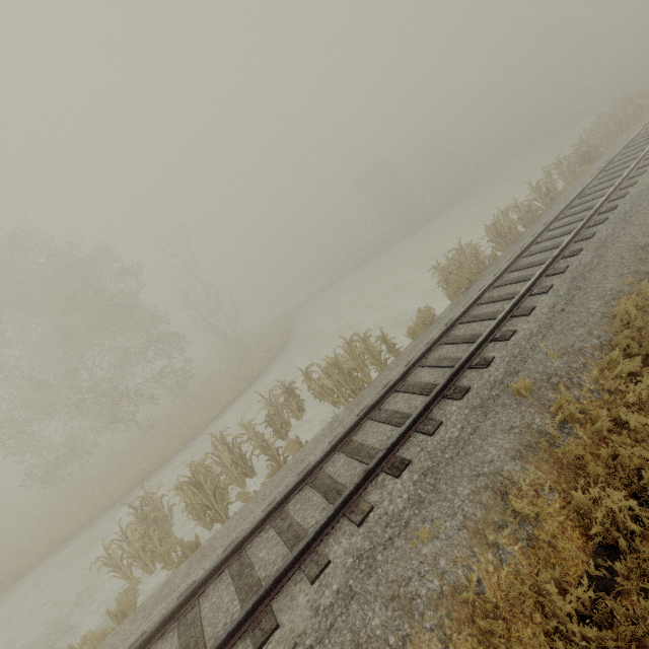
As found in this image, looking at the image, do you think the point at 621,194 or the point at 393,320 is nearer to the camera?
the point at 621,194

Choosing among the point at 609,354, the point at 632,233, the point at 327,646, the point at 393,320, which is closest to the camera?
the point at 327,646

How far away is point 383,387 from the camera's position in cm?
848

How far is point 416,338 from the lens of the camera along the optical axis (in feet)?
36.3

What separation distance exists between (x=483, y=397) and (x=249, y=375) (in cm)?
1885

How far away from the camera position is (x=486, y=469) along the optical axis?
4824 mm

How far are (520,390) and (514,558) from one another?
268 centimetres

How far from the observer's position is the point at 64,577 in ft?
39.8

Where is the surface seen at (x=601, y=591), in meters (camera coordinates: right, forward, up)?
(2.92, 3.42, -2.81)

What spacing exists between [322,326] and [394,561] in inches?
837

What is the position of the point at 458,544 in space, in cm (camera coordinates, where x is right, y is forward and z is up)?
(171, 414, -280)

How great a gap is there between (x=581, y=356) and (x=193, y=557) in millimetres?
8886

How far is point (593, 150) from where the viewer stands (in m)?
18.4

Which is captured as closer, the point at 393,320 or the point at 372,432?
the point at 372,432

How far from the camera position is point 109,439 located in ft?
112

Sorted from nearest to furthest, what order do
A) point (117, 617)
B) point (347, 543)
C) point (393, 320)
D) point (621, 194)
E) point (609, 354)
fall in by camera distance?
point (347, 543)
point (609, 354)
point (117, 617)
point (621, 194)
point (393, 320)

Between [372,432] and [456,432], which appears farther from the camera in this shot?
[372,432]

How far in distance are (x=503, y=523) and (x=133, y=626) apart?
23.6ft

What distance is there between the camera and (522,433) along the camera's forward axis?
5016 millimetres

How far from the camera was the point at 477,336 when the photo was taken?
26.3ft

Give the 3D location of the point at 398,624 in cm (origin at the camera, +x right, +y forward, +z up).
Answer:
(84, 373, -344)

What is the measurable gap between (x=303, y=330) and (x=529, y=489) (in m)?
24.7
